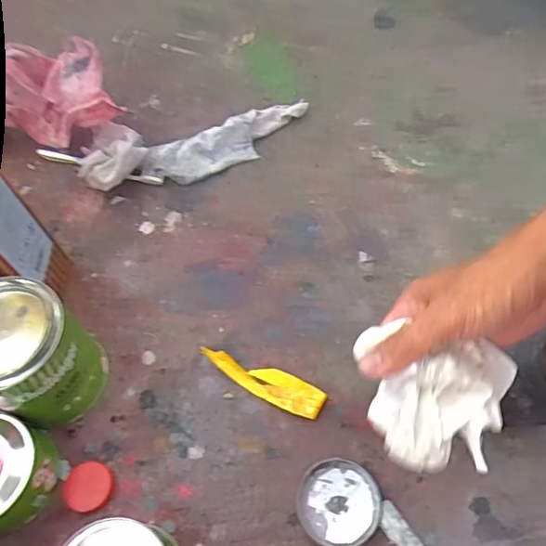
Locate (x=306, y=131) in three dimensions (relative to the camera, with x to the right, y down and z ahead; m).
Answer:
(0.048, -0.202, 0.749)

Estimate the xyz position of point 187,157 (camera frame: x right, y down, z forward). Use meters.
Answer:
(-0.116, -0.156, 0.711)

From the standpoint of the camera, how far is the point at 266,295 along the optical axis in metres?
0.617

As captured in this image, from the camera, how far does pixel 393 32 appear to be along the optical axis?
83.5 centimetres

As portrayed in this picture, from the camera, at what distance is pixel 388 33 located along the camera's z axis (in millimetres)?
834

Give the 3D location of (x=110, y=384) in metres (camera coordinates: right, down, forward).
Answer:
(-0.179, 0.124, 0.581)

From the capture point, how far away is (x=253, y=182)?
704 mm

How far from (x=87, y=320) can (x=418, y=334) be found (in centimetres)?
41.8

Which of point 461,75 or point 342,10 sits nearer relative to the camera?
point 461,75

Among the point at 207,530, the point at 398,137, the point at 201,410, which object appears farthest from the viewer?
the point at 398,137

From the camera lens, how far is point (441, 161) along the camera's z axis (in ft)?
2.267

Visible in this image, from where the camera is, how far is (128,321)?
24.40 inches

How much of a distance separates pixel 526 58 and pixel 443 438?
64.2 cm

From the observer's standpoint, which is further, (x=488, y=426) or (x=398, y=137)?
(x=398, y=137)

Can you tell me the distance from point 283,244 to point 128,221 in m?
0.209

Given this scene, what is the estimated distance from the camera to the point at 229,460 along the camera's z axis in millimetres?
527

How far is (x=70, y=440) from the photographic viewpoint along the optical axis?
21.68 inches

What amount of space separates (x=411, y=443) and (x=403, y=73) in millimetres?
590

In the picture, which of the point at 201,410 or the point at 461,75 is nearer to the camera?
the point at 201,410

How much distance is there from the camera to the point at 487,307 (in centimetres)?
33.4

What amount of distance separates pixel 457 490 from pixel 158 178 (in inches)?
20.27

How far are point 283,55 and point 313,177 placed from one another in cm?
25.7

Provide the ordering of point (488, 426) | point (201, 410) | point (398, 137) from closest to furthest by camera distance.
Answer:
point (488, 426) → point (201, 410) → point (398, 137)
